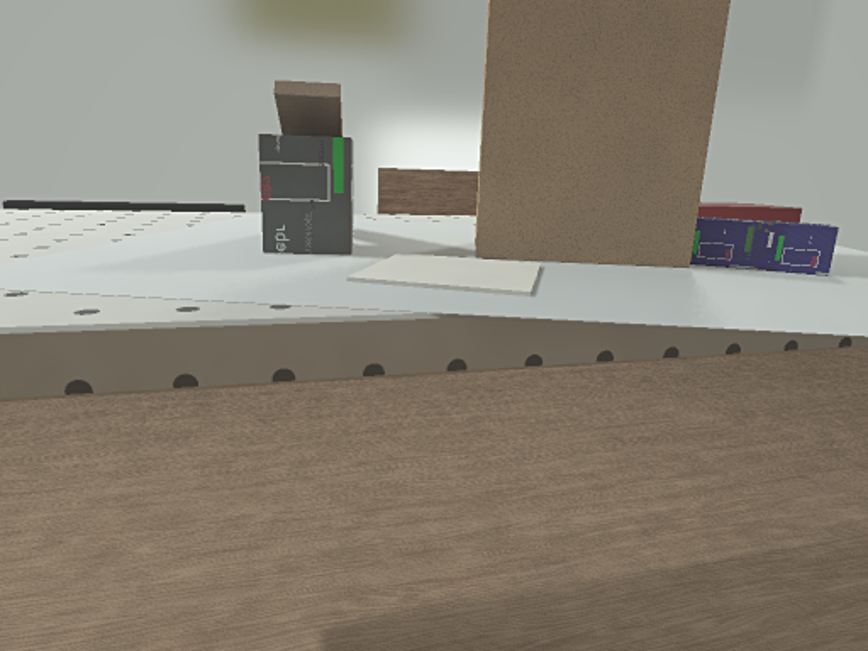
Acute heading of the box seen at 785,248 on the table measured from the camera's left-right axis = 21°
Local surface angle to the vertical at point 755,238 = 0°
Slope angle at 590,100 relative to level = 90°
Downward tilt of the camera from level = 15°
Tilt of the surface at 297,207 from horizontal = 90°
